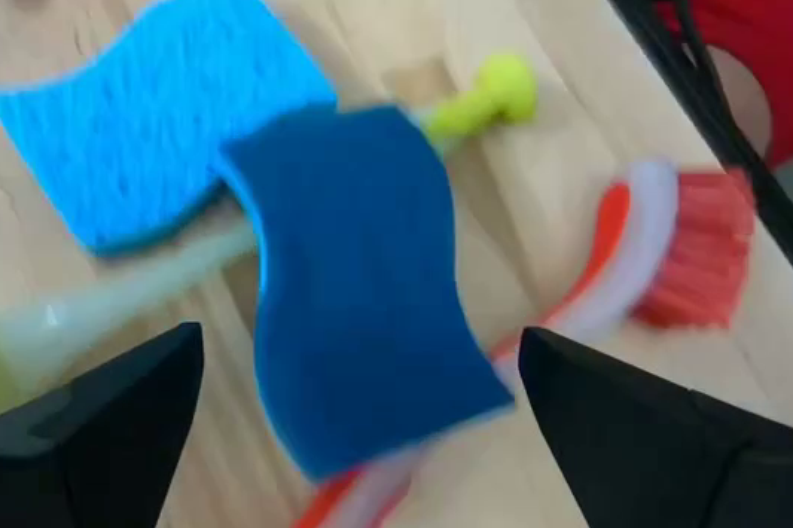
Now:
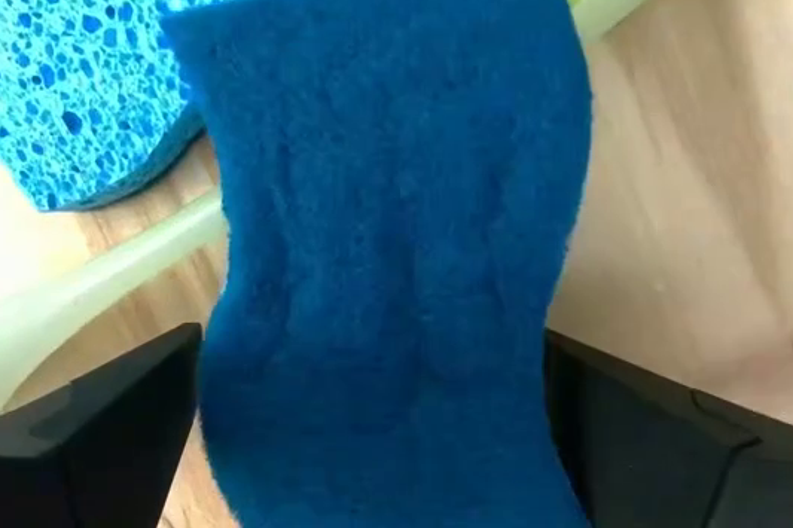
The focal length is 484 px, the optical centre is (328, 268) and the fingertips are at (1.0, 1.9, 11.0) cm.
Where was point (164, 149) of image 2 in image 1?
[189, 210]
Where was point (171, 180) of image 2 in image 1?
[178, 236]
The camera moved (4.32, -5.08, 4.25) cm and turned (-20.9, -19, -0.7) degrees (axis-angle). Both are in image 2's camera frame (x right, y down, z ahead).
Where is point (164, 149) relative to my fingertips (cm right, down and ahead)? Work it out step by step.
In image 1: (189, 210)
Lens distortion: small
With the camera's turn undone = (189, 210) rotated by (20.9, 19, 0.7) degrees = (350, 18)
Parallax in x = 350 - 164 = 186 px
Pixels from centre = 350 - 328 = 22 px
Depth = (focal length * move right - pixels from centre * move ahead) / parallax = (484 * 4.32 - 22 * 4.25) / 186 = (2090.88 - 93.5) / 186 = 1997.38 / 186 = 10.7 cm
Right of the camera = (x - centre x) * depth / focal length = (164 - 328) * 10.7 / 484 = -3.6 cm
Down from the camera = (y - centre y) * depth / focal length = (149 - 268) * 10.7 / 484 = -2.6 cm
Offset = (right, down, depth) - fingertips = (-3.6, -2.6, 10.7) - (1.0, 1.9, 11.0) = (-4.6, -4.5, -0.3) cm
Between the fingers? no
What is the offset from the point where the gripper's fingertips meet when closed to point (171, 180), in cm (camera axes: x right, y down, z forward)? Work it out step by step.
In image 1: (178, 236)
Lens distortion: small
With the camera's turn undone = (178, 236) rotated by (20.9, 19, 0.7) degrees = (340, 49)
Parallax in x = 340 - 171 = 169 px
Pixels from centre = 340 - 328 = 12 px
Depth = (focal length * move right - pixels from centre * move ahead) / parallax = (484 * 4.32 - 12 * 4.25) / 169 = (2090.88 - 51) / 169 = 2039.88 / 169 = 12.1 cm
Right of the camera = (x - centre x) * depth / focal length = (171 - 328) * 12.1 / 484 = -3.9 cm
Down from the camera = (y - centre y) * depth / focal length = (180 - 268) * 12.1 / 484 = -2.2 cm
Offset = (right, down, depth) - fingertips = (-3.9, -2.2, 12.1) - (1.0, 1.9, 11.0) = (-4.9, -4.1, 1.1) cm
Between the fingers? no
